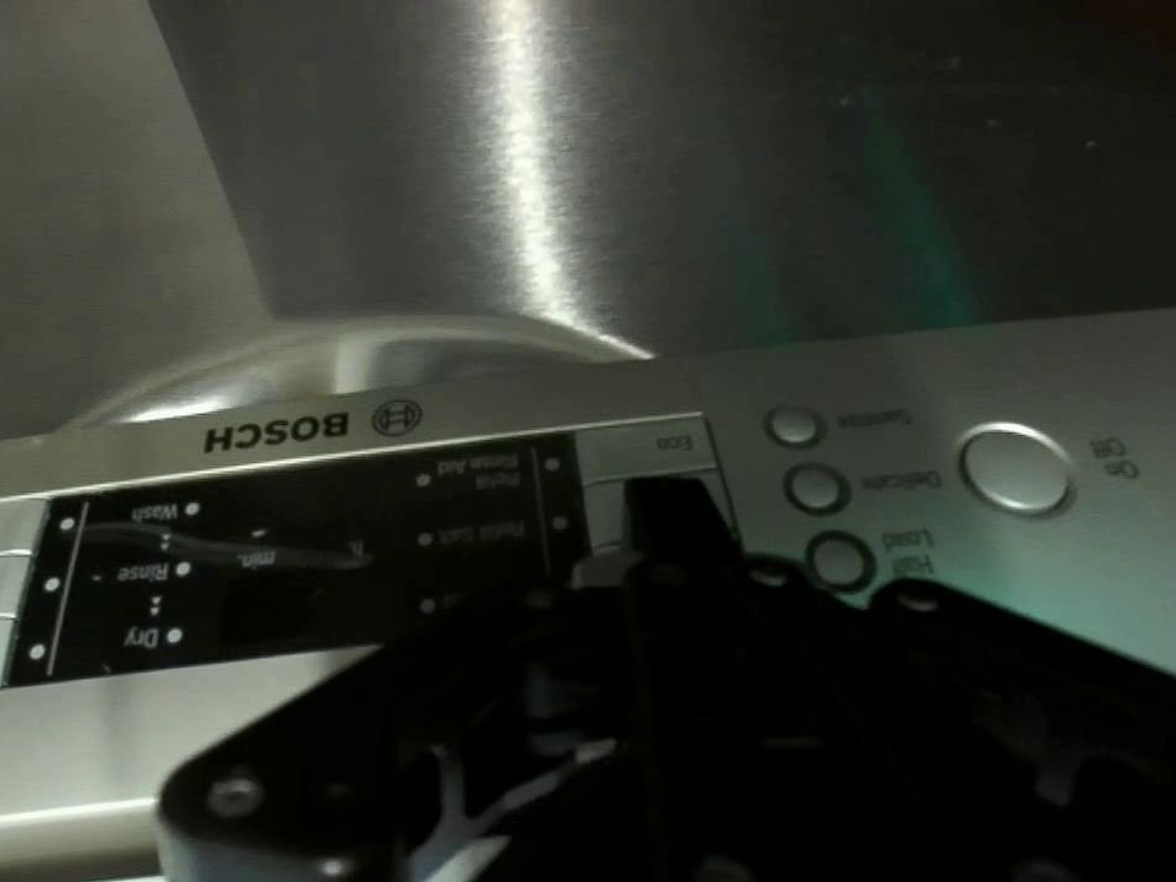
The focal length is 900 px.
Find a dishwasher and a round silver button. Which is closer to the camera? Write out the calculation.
Dishwasher: at (395, 147), depth ≈ 33.4 cm
Round silver button: at (1014, 469), depth ≈ 18.6 cm
Compare the depths: 18.6 < 33.4
Closer: round silver button
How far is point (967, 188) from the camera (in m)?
0.275
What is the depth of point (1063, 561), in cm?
17.4
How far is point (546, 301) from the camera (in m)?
0.261
